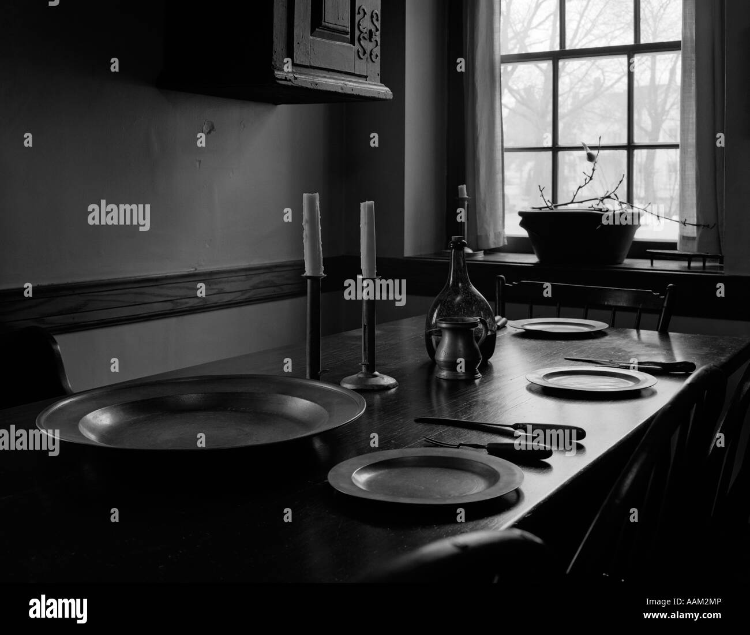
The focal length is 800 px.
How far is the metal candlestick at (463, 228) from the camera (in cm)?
343.0
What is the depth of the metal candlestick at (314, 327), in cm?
152.0
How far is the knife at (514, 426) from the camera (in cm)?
128.1
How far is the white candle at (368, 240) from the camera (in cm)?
154.5
